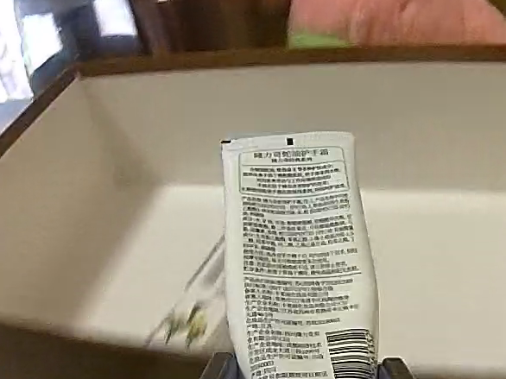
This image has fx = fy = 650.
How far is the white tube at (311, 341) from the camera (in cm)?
14.4
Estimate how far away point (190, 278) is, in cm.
40.1
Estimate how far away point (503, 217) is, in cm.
43.1
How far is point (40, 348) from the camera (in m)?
0.257
